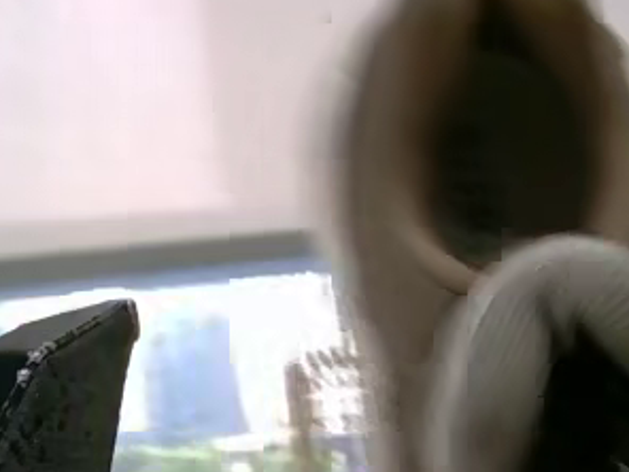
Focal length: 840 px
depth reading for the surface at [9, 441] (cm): 7.0
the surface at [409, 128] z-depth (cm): 16.5
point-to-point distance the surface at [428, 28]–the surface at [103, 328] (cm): 9.8
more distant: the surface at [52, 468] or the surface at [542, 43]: surface at [542, 43]
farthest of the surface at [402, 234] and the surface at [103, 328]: surface at [402, 234]
